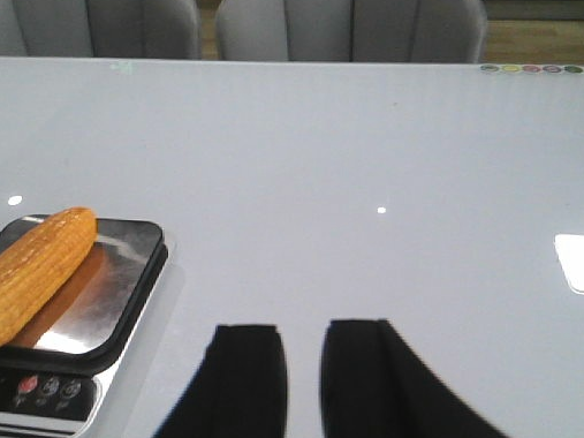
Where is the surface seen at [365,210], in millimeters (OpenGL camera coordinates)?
(71, 8, -543)

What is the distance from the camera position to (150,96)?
763mm

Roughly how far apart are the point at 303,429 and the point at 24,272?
209 millimetres

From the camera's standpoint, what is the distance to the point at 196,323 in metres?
0.433

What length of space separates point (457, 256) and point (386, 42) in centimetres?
67.8

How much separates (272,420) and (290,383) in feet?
1.053

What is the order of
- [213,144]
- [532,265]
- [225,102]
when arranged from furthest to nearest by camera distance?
[225,102], [213,144], [532,265]

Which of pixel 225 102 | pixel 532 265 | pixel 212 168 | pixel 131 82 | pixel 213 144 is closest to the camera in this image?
pixel 532 265

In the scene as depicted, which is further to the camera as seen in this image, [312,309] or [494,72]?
[494,72]

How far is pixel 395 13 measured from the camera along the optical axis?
103.3cm

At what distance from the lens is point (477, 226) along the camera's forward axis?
51.9 cm

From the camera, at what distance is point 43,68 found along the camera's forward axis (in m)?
0.850

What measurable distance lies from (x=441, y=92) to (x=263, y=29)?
442 millimetres

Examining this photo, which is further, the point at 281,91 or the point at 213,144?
the point at 281,91

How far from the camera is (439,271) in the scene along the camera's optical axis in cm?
47.3

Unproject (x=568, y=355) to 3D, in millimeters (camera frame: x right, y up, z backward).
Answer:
(193, -95, -402)

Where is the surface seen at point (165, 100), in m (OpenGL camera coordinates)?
(-0.168, 0.156, -0.748)

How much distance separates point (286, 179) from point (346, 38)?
59.7cm

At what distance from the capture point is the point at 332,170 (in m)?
0.602

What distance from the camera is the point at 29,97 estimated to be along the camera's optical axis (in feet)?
2.533

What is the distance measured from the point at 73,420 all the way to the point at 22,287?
9.3 centimetres

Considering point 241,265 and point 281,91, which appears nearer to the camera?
point 241,265

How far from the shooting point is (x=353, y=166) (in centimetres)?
60.7
